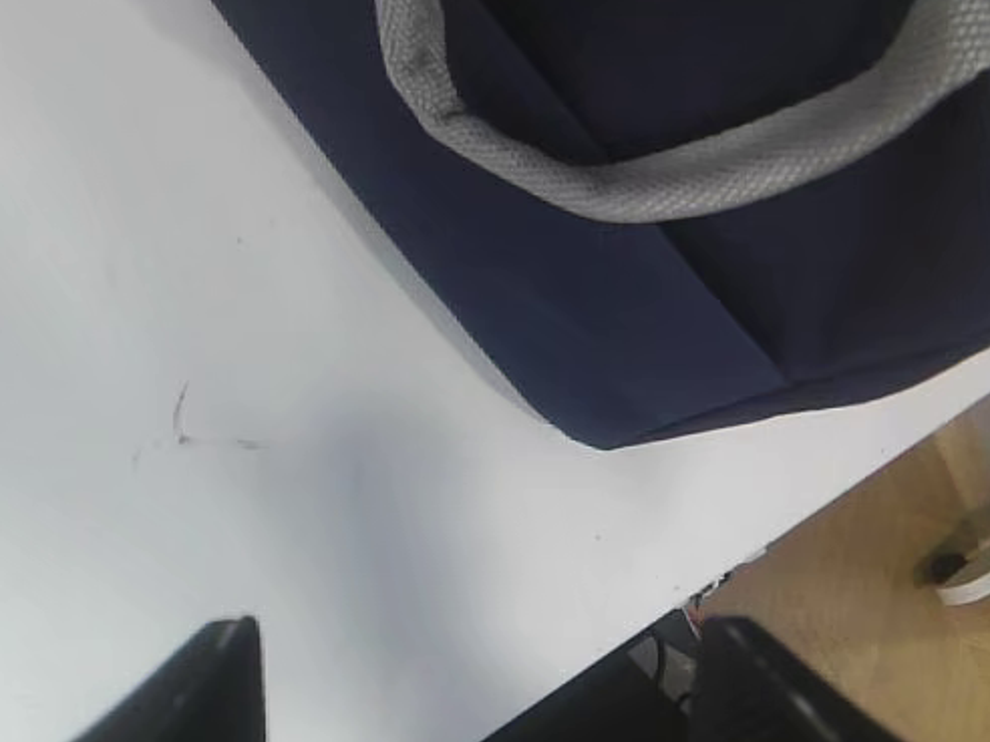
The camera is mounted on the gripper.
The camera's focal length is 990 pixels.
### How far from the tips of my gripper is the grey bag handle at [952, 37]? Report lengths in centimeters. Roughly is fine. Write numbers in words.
thirteen centimetres

